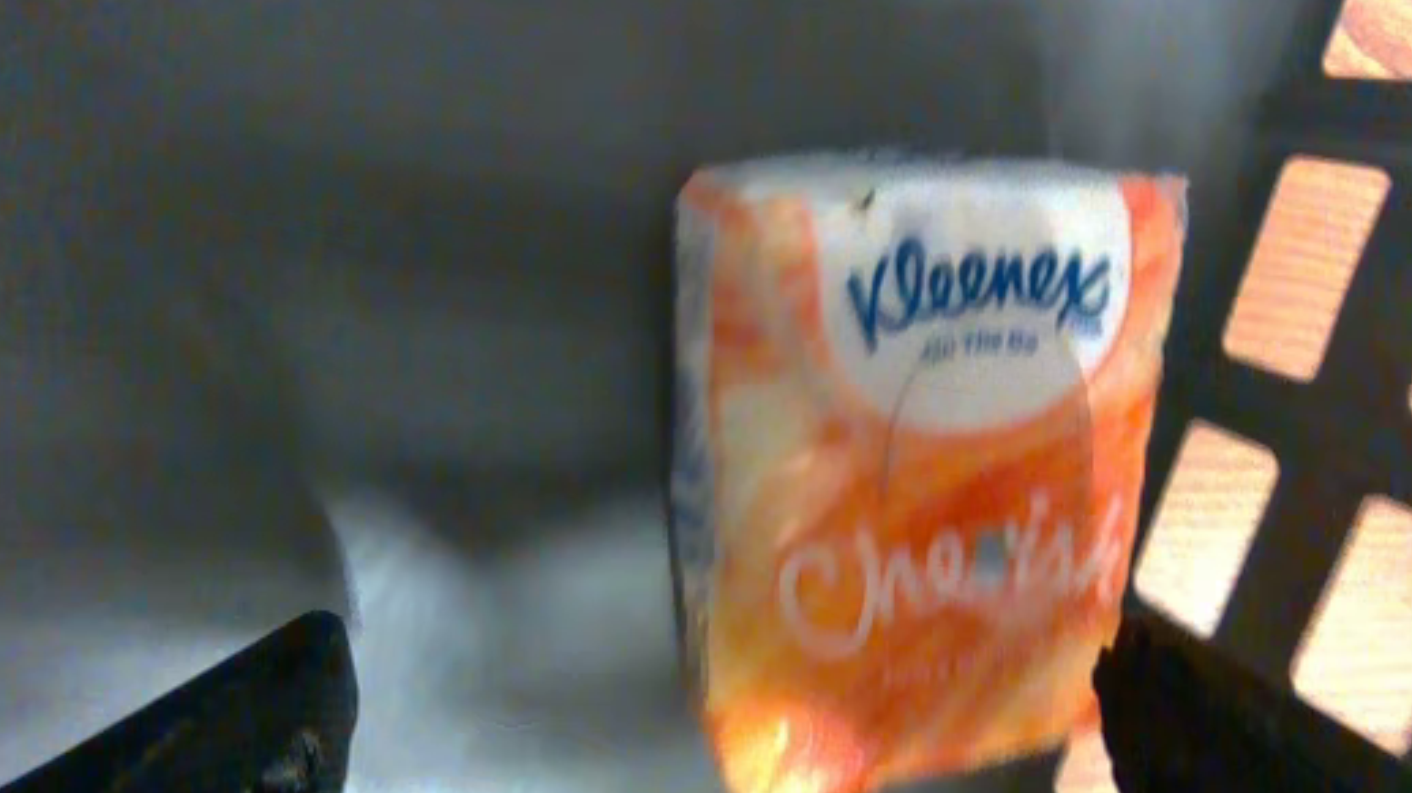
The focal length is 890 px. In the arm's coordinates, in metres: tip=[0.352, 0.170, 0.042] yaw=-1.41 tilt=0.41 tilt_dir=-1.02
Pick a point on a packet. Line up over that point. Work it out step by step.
Packet: pixel (922, 298)
Where the gripper would land: (691, 632)
Gap right in the picture: about 0.021 m
Gap up in the picture: about 0.040 m
Picture right, in the arm's axes = (cos(yaw), sin(yaw)) = (cos(-1.41), sin(-1.41)) = (0.160, -0.987)
Picture up, in the arm's axes = (-sin(yaw), cos(yaw)) = (0.987, 0.160)
Move = gap right * picture right + gap up * picture up = 0.021 * (0.160, -0.987) + 0.040 * (0.987, 0.160) = (0.043, -0.014) m
New position = tip + move = (0.352, 0.170) + (0.043, -0.014) = (0.395, 0.156) m
Distance to move = sqrt(0.043^2 + (-0.014)^2) = 0.045 m
Lined up already (within 0.02 m)? 0.045 >= 0.02, so no
